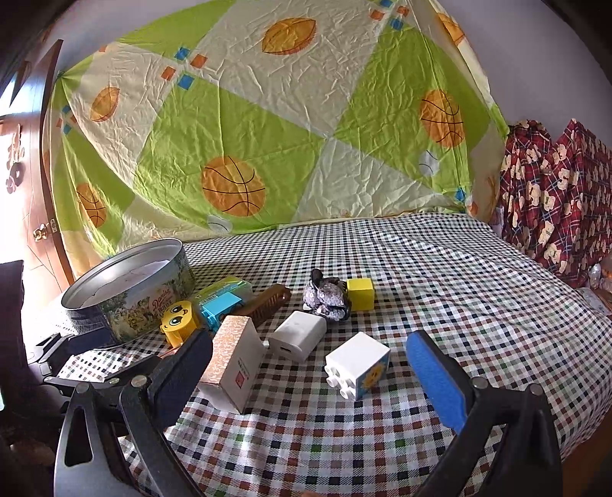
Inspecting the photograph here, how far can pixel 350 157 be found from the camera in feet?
1.65

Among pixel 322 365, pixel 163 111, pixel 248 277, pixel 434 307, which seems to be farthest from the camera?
pixel 163 111

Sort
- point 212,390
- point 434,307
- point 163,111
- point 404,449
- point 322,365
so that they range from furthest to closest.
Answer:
point 163,111
point 434,307
point 322,365
point 212,390
point 404,449

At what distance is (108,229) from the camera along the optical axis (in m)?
0.54

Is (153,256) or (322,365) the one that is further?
(153,256)

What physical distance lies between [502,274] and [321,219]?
424mm

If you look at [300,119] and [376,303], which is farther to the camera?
[300,119]

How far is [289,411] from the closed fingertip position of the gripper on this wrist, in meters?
0.08

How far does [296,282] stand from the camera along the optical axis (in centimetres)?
33.9

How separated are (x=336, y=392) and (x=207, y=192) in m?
0.53

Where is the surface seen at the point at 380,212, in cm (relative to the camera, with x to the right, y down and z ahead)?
(17.8, -12.7, 55.8)

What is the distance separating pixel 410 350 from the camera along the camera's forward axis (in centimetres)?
10.3

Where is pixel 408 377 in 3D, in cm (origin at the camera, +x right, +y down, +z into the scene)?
(8.1, 9.3, 16.2)

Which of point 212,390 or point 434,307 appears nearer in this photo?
point 212,390

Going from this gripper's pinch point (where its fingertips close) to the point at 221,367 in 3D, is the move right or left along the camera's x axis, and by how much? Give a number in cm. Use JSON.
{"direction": "left", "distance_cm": 6.3}

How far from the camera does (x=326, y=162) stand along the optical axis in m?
0.51

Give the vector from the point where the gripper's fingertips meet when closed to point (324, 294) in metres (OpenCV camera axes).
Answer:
(0.015, -0.006, 0.101)

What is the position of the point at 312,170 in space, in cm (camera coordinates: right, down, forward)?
(0.9, -21.5, 51.4)

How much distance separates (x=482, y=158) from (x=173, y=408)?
2.578 feet

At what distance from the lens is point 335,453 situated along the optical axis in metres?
0.11

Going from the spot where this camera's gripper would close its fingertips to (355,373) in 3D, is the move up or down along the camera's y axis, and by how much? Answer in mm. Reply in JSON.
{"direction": "down", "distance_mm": 38}

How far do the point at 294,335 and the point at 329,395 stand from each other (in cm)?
6.4

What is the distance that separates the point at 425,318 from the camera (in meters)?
0.23

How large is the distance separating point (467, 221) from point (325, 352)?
468 mm

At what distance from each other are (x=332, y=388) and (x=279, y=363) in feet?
0.18

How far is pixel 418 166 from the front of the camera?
503 mm

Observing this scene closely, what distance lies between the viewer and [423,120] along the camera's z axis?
1.488 feet
